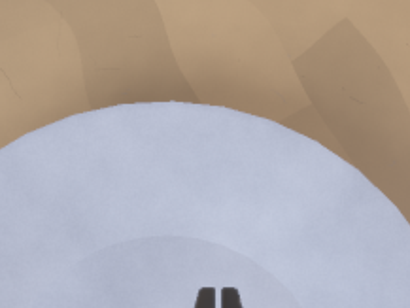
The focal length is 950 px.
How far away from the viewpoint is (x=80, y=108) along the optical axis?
35.0cm

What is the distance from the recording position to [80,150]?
1.064ft

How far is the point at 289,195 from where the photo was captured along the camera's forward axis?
32.6 centimetres

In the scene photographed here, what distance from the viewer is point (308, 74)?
357mm

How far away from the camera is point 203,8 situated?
364mm
